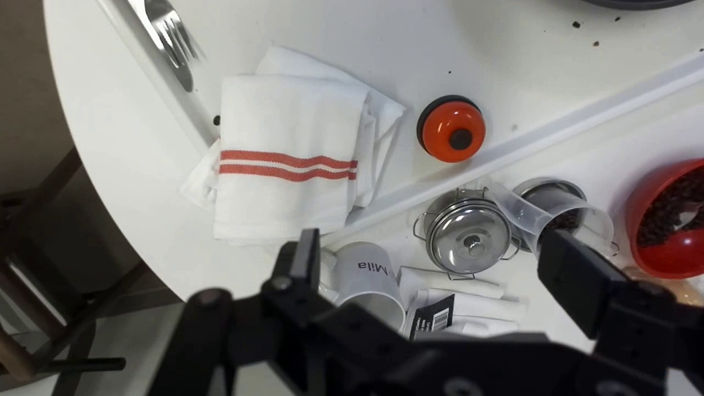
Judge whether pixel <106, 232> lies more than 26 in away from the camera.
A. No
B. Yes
B
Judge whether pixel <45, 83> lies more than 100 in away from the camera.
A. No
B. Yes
A
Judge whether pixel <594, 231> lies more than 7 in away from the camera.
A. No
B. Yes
B
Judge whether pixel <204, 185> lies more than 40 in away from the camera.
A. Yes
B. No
B
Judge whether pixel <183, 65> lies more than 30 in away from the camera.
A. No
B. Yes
A
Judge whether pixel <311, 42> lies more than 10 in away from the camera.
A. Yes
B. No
A
